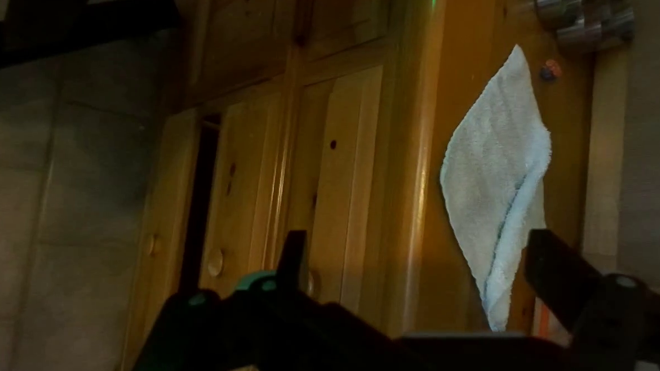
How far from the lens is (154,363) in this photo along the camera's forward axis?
8.6cm

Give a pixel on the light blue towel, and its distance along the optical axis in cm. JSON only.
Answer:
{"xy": [486, 161], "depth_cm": 38.7}

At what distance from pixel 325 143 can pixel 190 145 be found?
1.147 ft

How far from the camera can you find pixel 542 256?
144 mm

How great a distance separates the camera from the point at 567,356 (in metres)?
0.079

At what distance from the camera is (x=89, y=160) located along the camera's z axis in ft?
3.067

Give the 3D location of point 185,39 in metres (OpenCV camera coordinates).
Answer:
(-0.343, -0.347, 0.985)

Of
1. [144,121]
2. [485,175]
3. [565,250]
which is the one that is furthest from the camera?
[144,121]

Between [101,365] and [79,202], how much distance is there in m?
0.377

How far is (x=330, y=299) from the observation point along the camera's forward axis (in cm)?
46.5

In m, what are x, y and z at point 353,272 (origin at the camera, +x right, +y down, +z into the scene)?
(0.026, 0.096, 0.446)

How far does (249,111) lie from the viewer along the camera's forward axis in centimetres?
66.0

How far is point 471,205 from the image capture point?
0.369 m

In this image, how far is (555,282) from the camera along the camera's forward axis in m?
0.136

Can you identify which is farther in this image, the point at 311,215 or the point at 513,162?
the point at 311,215

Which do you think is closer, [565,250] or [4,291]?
[565,250]

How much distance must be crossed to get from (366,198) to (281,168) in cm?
17.1

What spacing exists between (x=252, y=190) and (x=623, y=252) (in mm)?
524
